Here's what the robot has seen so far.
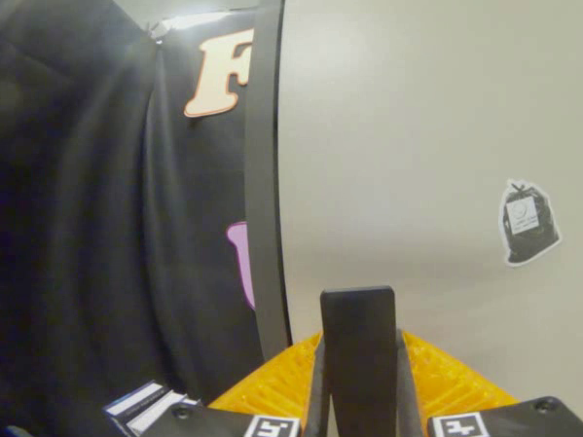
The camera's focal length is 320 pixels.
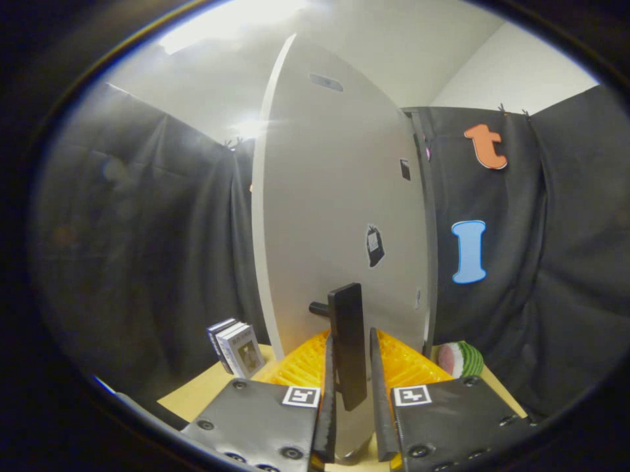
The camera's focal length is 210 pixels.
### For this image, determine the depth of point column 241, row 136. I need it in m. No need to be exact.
The camera is 1.13 m from point column 241, row 136.

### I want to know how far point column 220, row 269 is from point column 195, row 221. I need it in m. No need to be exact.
I'd say 0.29 m.

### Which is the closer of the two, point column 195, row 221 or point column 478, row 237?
Point column 478, row 237 sits closer.

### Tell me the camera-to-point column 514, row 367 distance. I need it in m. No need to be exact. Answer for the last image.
Roughly 0.54 m.

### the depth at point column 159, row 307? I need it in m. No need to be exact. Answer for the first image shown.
That's 0.64 m.

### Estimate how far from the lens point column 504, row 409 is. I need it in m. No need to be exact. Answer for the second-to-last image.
It's 0.06 m away.

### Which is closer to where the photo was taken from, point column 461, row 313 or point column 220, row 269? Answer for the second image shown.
Closer: point column 461, row 313

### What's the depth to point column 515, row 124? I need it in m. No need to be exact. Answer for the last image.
Its depth is about 0.51 m.

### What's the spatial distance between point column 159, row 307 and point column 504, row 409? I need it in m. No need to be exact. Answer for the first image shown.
0.70 m

